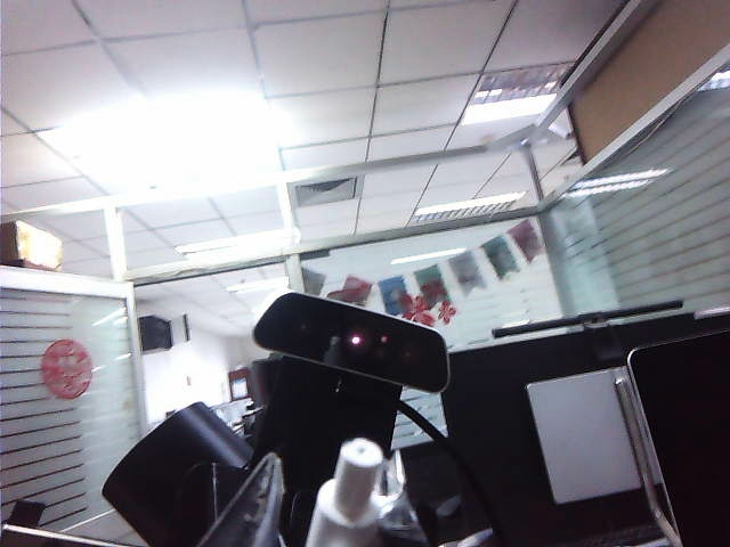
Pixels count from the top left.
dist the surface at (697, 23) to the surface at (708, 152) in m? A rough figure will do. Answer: 0.6
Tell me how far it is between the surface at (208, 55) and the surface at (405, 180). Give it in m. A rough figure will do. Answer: 1.9
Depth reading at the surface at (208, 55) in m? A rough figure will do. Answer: 2.7
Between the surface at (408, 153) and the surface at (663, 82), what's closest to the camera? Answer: surface at (663, 82)
